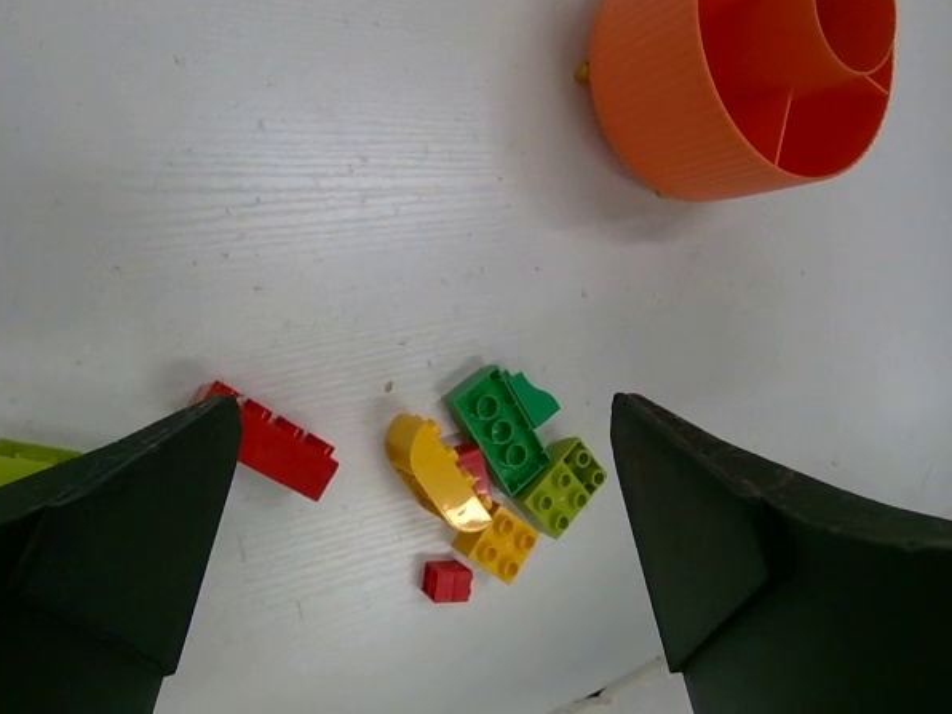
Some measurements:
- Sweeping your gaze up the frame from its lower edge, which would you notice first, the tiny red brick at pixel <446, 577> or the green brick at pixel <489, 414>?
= the tiny red brick
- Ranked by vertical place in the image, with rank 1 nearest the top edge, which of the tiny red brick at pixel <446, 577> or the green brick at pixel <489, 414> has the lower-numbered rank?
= the green brick
